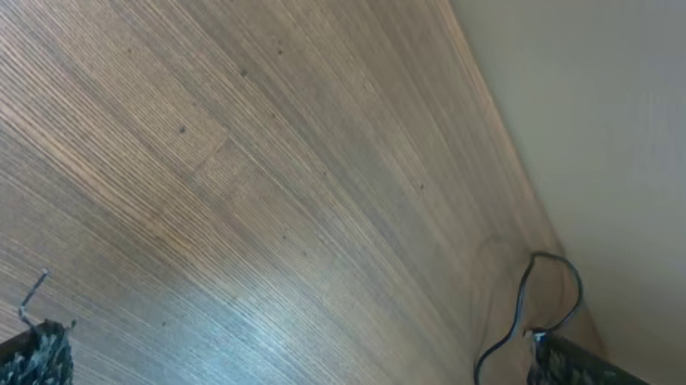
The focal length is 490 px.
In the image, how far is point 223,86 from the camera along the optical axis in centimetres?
36.5

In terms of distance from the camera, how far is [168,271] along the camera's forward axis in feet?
1.19

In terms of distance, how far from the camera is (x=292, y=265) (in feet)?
1.44

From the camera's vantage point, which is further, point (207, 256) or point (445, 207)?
point (445, 207)

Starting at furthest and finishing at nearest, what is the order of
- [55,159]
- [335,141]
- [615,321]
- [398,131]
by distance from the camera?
[615,321] > [398,131] > [335,141] > [55,159]

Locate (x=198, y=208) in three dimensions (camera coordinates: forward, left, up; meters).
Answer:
(0.370, 0.113, -0.013)

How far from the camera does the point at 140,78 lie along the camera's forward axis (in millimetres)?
323

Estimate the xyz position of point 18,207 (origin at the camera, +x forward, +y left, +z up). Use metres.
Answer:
(0.288, 0.204, -0.010)

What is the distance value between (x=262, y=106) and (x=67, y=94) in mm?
146

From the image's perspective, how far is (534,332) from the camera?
0.77m

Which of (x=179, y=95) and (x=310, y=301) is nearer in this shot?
(x=179, y=95)

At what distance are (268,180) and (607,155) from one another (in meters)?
0.40

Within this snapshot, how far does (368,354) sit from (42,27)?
1.408 feet

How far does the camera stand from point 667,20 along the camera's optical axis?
0.41m

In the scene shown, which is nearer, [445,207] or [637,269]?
[445,207]

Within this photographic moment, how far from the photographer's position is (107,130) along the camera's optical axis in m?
0.32

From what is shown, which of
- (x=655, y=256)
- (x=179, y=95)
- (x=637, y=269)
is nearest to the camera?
(x=179, y=95)

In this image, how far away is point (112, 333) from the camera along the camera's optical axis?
34.2 centimetres

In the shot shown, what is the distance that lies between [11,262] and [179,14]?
20.0 centimetres

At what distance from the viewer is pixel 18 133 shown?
0.28m

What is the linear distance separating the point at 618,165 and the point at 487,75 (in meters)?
0.18

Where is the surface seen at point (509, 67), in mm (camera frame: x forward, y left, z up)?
(550, -185, 140)

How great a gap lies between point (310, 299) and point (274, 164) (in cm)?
13.9
